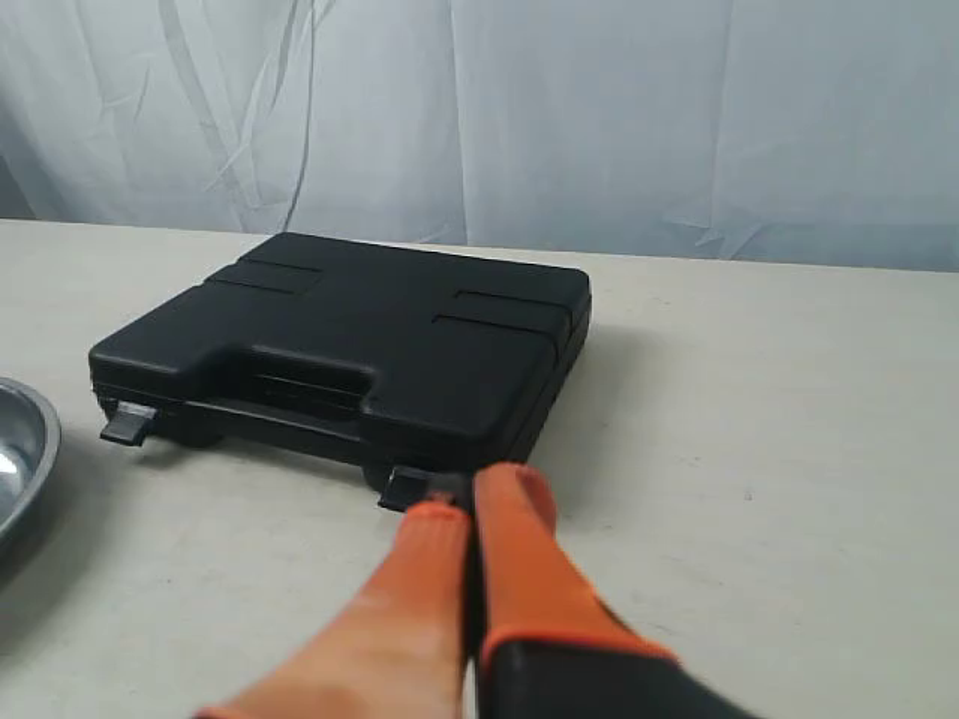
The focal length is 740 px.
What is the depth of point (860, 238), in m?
0.702
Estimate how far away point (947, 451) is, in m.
0.426
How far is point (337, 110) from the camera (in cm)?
77.1
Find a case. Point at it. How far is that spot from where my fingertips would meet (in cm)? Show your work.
Where the fingertips would meet: pixel (474, 525), depth ≈ 12.0 cm
Case: pixel (352, 345), depth ≈ 45.1 cm
Ahead = object depth − fingertip depth = 45.1 − 12.0 = 33.1 cm
Right of the fingertips ≈ -7.6 cm
Down from the fingertips ≈ -2.2 cm
Straight-line distance = √(ahead² + right² + down²) = √(33.1² + (-7.6)² + (-2.2)²) = 34.0 cm
